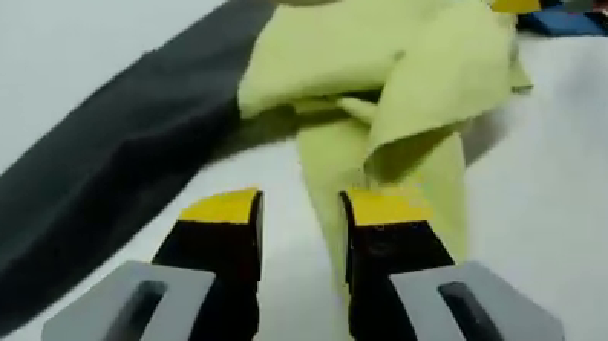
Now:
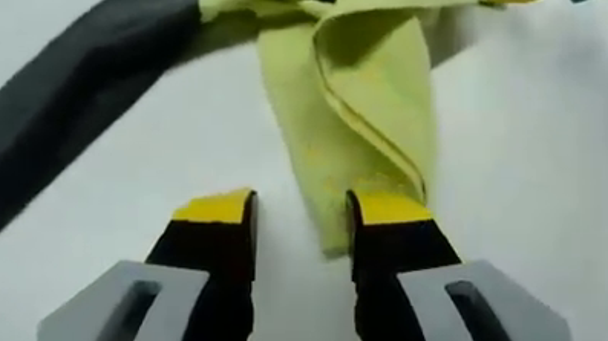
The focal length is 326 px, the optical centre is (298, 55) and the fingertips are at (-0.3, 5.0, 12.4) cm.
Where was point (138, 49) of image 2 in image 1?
[172, 145]
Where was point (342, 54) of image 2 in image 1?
[386, 171]
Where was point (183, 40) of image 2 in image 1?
[219, 135]
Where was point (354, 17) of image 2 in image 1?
[401, 142]
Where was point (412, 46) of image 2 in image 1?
[452, 161]
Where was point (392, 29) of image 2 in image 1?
[434, 146]
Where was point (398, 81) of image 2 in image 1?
[437, 197]
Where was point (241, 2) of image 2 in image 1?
[281, 100]
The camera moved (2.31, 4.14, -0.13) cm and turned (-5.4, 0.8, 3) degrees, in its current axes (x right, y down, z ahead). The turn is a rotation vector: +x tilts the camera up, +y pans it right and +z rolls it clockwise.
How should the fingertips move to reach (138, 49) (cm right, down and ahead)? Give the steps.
Match in image 1: (172, 145)
Lens distortion: too large to triangulate
Depth ≈ 16.9 cm
Right of the camera ≈ -9.1 cm
Down from the camera ≈ -0.3 cm
From the fingertips = (right, down, depth) − fingertips = (-9.1, -0.3, 16.9) − (-0.3, 5.0, 12.4) = (-8.8, -5.3, 4.5) cm
Would the fingertips close on that exact spot? no
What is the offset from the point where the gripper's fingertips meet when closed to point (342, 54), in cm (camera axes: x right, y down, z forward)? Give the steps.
Match in image 1: (386, 171)
Lens distortion: too large to triangulate
Depth ≈ 15.6 cm
Right of the camera = (x − centre x) × depth ÷ focal length = (342 − 298) × 15.6 ÷ 326 = 2.1 cm
Down from the camera = (y − centre y) × depth ÷ focal length = (54 − 55) × 15.6 ÷ 326 = 0.0 cm
From the fingertips = (right, down, depth) − fingertips = (2.1, 0.0, 15.6) − (-0.3, 5.0, 12.4) = (2.4, -5.0, 3.2) cm
Would the fingertips close on that exact spot? no
